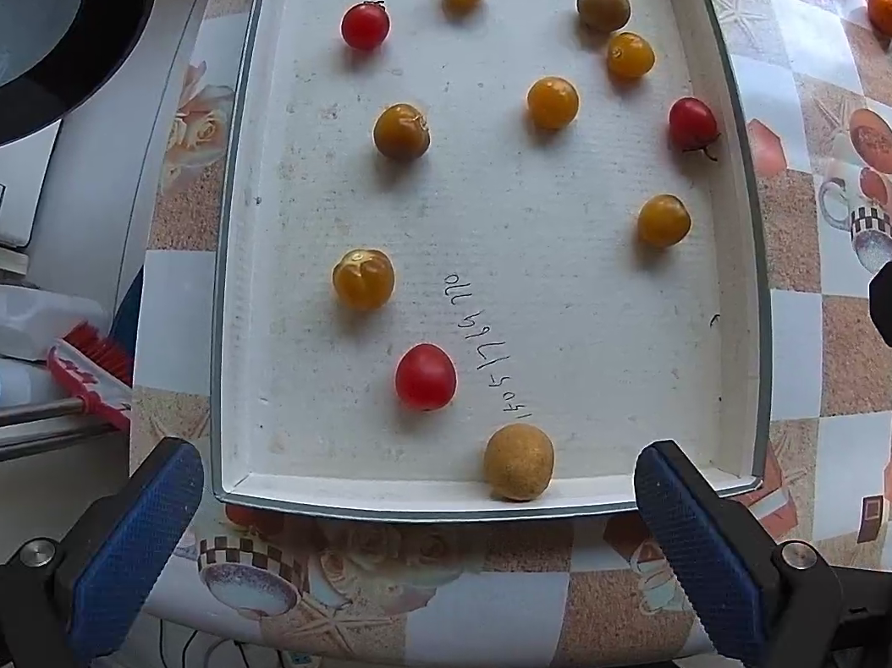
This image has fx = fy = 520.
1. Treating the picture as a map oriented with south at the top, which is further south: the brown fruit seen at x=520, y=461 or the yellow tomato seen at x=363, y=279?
the yellow tomato
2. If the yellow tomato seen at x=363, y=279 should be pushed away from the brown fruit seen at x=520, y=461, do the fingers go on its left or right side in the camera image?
right
